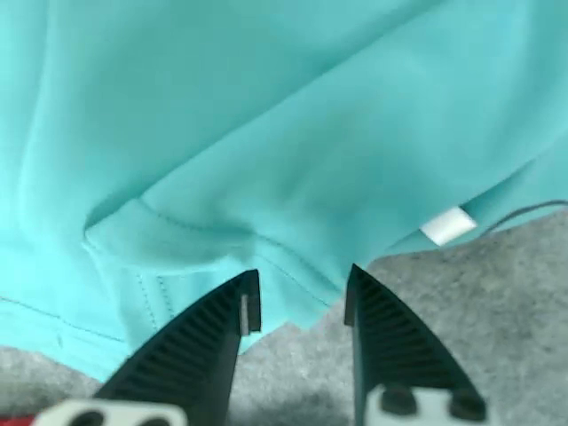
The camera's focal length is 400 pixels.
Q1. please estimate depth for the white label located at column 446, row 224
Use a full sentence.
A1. In this image, the depth of the white label located at column 446, row 224 is roughly 13.3 cm.

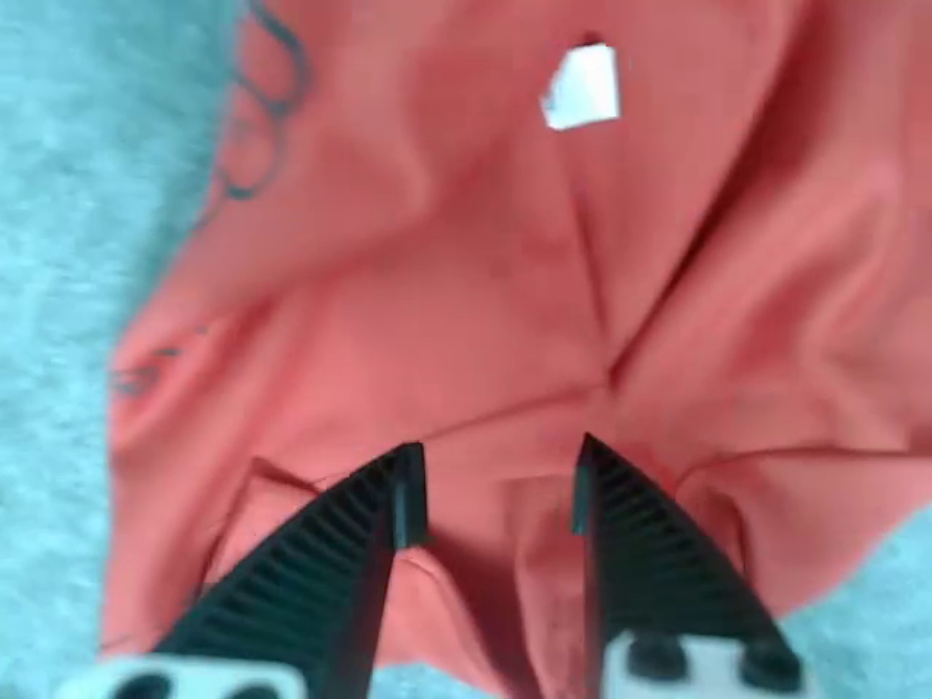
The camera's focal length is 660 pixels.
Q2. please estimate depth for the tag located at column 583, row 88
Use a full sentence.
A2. In this image, the depth of the tag located at column 583, row 88 is roughly 14.2 cm.

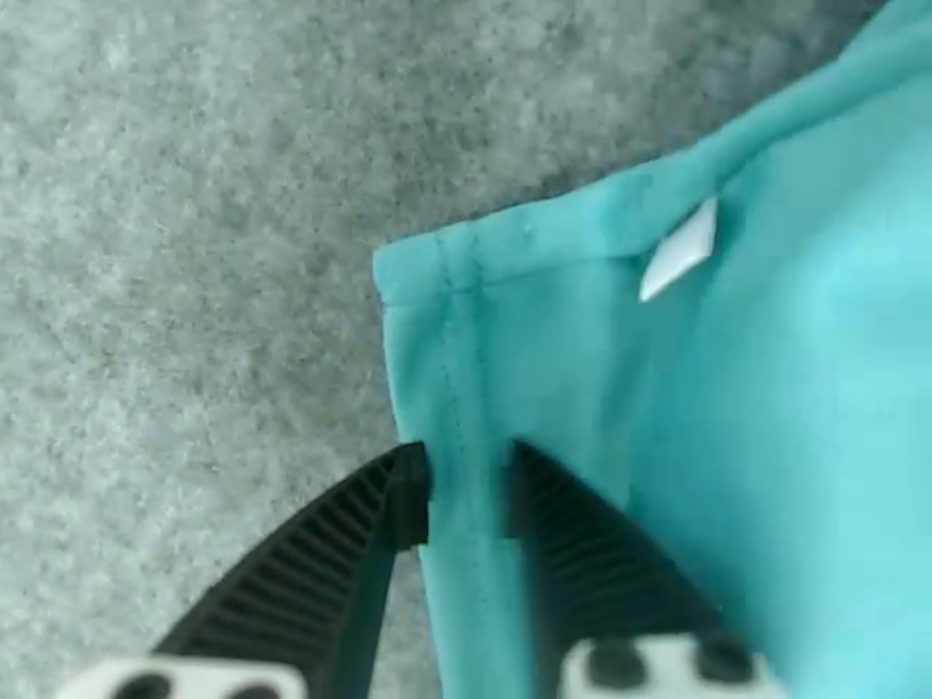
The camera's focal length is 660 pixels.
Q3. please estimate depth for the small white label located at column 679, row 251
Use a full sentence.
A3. In this image, the depth of the small white label located at column 679, row 251 is roughly 11.5 cm.

